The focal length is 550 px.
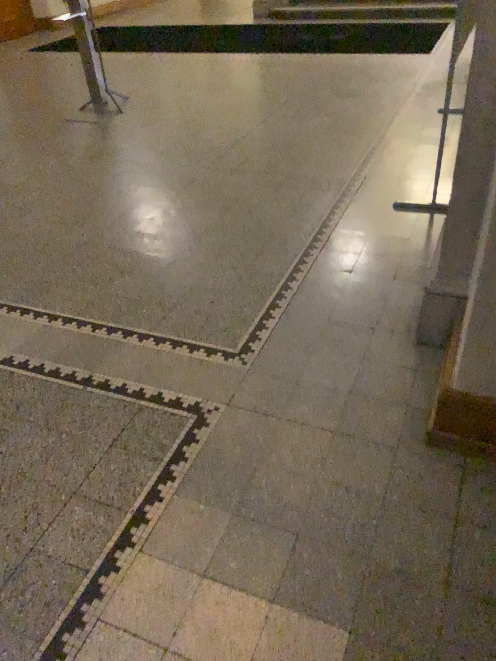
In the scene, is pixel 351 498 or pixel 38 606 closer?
pixel 38 606

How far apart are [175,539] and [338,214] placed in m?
2.15

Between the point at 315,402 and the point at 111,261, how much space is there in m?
1.48

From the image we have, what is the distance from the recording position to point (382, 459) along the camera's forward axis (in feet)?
5.67

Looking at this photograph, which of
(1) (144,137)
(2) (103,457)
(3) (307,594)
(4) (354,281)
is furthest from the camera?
(1) (144,137)

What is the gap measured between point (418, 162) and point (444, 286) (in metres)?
1.97

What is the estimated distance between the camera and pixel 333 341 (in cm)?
222

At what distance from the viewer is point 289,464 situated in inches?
68.4

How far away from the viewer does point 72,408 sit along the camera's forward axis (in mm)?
2029

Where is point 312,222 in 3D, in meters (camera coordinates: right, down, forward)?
(0.37, -0.57, 3.09)

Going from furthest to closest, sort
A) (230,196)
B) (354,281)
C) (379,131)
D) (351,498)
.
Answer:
(379,131)
(230,196)
(354,281)
(351,498)

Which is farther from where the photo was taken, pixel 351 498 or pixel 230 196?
pixel 230 196

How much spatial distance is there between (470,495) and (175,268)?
1.74 meters

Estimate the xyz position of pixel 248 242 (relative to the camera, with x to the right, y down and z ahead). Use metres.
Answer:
(0.01, -0.44, 2.95)

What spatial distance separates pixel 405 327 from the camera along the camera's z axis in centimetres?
225

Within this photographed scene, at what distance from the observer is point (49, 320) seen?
8.21ft

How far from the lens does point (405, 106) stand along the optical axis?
184 inches

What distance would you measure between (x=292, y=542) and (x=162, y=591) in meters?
0.37

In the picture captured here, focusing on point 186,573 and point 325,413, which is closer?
point 186,573

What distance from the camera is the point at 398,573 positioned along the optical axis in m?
1.42

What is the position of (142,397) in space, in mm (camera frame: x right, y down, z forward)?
(-392, 278, 2045)

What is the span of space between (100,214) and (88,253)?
499 millimetres

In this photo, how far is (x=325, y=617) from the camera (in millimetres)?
1347
